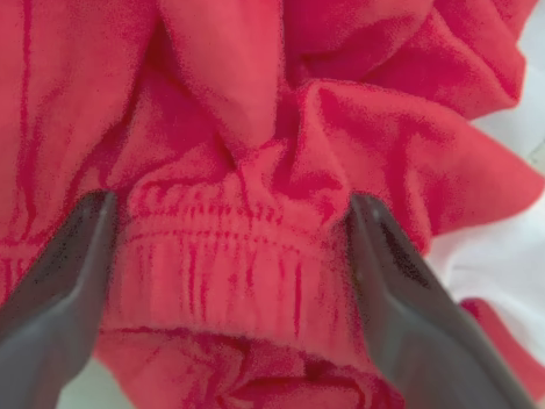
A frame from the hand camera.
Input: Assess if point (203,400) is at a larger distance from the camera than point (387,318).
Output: yes
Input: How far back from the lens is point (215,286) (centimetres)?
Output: approx. 9.7 cm
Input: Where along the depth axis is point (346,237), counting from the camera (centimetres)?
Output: approx. 10.3 cm
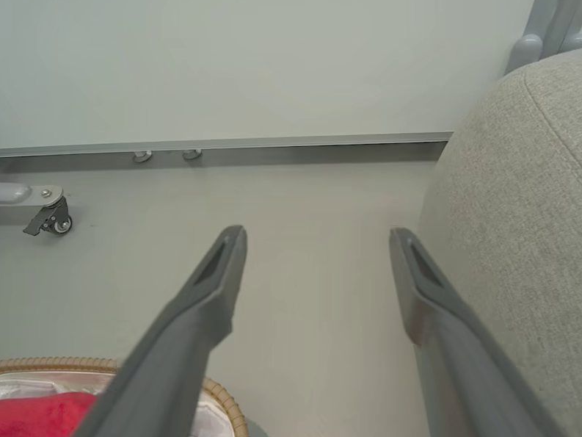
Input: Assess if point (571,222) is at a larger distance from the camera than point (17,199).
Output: no
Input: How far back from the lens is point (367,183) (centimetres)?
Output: approx. 63.4 cm
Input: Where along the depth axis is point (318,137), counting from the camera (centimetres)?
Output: approx. 61.3 cm
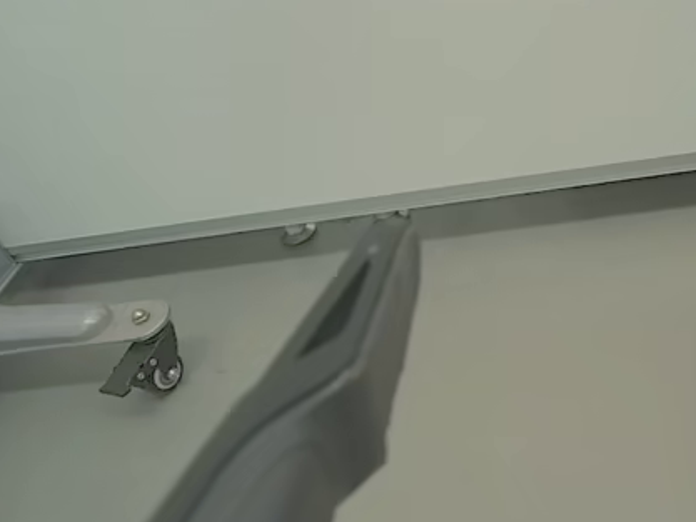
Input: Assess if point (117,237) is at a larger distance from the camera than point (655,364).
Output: yes
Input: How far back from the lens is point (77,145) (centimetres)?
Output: approx. 82.3 cm
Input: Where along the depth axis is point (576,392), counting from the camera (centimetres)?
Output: approx. 64.7 cm
